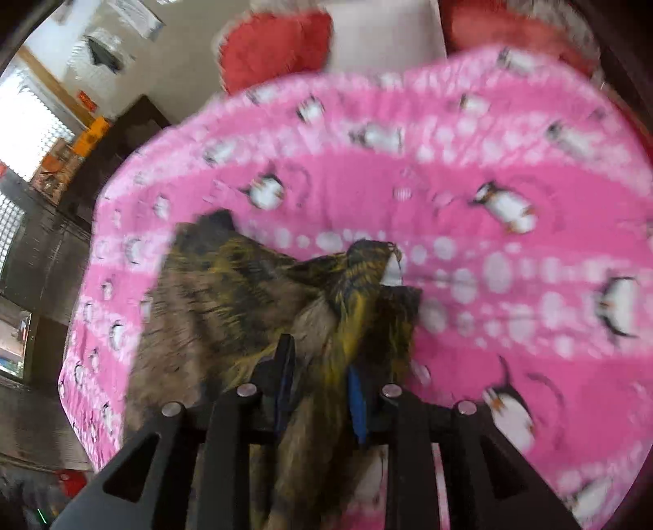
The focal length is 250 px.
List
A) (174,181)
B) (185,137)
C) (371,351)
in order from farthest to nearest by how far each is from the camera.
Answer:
(185,137)
(174,181)
(371,351)

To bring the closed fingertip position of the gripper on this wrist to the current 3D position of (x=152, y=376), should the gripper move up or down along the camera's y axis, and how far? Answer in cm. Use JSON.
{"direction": "down", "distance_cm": 4.6}

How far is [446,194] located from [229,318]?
0.17 m

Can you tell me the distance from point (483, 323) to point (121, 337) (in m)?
0.43

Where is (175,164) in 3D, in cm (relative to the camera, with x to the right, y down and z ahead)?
(-20.4, -16.8, 29.7)

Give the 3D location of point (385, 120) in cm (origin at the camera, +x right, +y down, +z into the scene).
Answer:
(7.0, -15.7, 20.5)

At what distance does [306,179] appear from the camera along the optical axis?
0.19 metres

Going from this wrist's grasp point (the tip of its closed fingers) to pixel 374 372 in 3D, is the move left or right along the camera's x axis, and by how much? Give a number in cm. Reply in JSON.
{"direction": "right", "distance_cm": 2.2}

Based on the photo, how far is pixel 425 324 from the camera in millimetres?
146

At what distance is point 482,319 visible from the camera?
0.417 feet

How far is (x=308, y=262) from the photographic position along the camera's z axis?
0.16m

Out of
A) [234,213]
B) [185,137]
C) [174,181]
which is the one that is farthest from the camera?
[185,137]

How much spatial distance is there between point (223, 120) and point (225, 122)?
1.3 centimetres

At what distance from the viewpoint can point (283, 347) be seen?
0.10 m

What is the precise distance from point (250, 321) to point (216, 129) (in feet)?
0.99

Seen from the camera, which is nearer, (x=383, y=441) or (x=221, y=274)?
(x=383, y=441)

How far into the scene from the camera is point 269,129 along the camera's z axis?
10.28 inches

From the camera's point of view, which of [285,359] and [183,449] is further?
[285,359]

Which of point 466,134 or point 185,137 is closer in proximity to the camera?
point 466,134

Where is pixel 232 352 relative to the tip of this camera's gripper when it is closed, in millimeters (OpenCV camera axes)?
(-58, 15, 32)

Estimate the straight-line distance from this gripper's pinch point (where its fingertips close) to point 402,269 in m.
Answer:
0.07

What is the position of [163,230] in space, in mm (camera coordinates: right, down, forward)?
(-200, -63, 282)

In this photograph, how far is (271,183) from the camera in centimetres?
20.2

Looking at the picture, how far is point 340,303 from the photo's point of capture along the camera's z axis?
0.401ft

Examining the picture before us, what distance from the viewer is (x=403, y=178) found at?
6.26 inches

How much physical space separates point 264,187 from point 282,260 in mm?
76

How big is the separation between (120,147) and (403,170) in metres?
1.83
